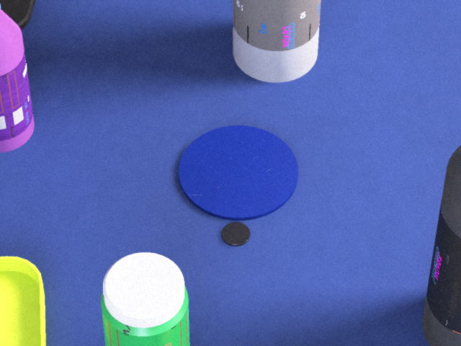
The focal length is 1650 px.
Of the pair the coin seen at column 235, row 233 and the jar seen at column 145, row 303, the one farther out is the coin.
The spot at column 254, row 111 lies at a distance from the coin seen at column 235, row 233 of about 0.4 feet.
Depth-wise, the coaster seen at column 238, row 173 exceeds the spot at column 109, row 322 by 0.8 feet.
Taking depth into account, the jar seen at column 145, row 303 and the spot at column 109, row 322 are 0.1 feet apart.
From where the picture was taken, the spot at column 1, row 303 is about 4.3 feet away.
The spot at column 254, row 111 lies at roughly 4.7 feet from the camera.
